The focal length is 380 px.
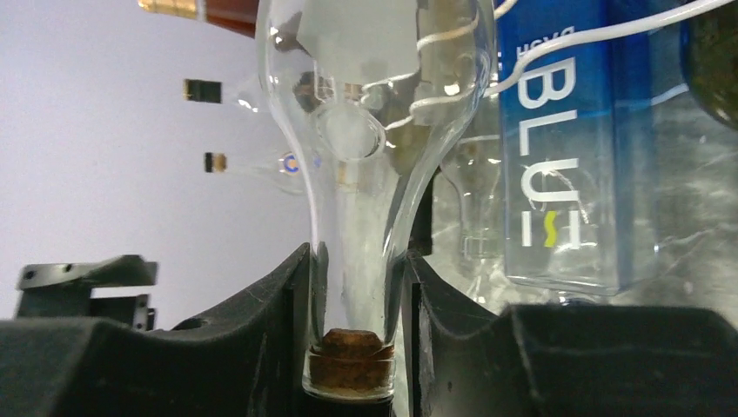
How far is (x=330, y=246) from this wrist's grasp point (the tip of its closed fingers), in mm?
27

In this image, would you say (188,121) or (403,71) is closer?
(403,71)

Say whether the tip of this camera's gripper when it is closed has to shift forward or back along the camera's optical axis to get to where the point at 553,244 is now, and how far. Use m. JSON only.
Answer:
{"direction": "forward", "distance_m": 0.038}

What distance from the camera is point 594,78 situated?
171mm

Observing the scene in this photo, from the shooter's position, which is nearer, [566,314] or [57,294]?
[566,314]

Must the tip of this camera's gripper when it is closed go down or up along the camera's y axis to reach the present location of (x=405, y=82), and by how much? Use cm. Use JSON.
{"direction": "up", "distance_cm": 5.6}

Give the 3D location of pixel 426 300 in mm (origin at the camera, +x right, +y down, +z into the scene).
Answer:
(12, 22, 87)

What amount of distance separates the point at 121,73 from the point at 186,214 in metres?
0.274

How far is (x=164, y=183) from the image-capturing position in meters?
0.717

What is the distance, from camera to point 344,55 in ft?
0.369

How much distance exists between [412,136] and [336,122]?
2.4 centimetres

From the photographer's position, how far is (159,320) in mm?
779

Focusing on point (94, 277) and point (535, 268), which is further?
point (94, 277)

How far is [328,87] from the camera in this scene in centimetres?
11.6

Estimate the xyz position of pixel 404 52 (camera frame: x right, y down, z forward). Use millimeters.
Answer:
(8, -46, 112)

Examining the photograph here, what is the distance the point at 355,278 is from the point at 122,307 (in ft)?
1.051

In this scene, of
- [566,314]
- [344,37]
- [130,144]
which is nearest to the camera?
[566,314]

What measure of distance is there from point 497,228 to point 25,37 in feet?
2.531

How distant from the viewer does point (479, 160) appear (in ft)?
1.167

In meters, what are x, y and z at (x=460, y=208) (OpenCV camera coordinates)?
(0.087, 0.002, 0.388)

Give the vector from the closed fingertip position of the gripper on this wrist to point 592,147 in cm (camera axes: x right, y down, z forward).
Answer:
(10.5, -4.6, 2.2)

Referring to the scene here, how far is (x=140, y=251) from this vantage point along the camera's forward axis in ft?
2.405

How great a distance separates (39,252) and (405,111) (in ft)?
2.766

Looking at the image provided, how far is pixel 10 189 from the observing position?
640mm

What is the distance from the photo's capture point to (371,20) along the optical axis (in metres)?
0.111

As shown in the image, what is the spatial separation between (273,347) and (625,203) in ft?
0.566

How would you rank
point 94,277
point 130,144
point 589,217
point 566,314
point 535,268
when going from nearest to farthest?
point 566,314 < point 589,217 < point 535,268 < point 94,277 < point 130,144
